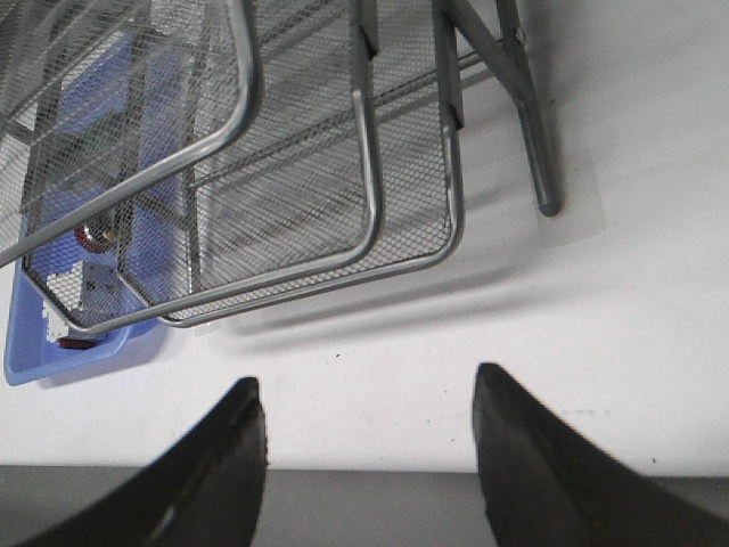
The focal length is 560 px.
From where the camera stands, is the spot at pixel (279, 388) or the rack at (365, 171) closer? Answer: The rack at (365, 171).
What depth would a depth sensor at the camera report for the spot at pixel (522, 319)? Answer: 0.268 m.
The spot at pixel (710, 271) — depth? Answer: 0.224 m.
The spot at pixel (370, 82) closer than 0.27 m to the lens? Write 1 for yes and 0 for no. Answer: 1
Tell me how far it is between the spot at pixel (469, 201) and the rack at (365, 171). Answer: 0.121 m.
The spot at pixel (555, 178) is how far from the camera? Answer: 0.269 m.
